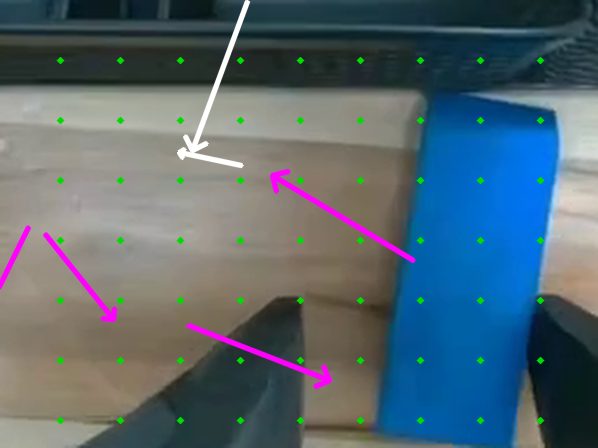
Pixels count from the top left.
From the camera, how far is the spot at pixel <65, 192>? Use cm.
11.5 cm
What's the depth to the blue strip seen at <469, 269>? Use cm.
10.5 cm
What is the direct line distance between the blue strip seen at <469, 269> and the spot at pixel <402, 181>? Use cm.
1.6 cm
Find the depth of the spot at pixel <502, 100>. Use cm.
11.0 cm
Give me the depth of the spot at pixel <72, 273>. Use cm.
11.4 cm
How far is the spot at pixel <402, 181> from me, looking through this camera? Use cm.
11.0 cm
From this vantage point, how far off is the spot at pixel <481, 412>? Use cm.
10.5 cm
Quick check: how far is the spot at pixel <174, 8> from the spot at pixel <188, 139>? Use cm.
2.2 cm
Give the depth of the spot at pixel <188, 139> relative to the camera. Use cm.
11.4 cm
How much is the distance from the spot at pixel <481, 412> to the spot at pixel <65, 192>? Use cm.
6.8 cm
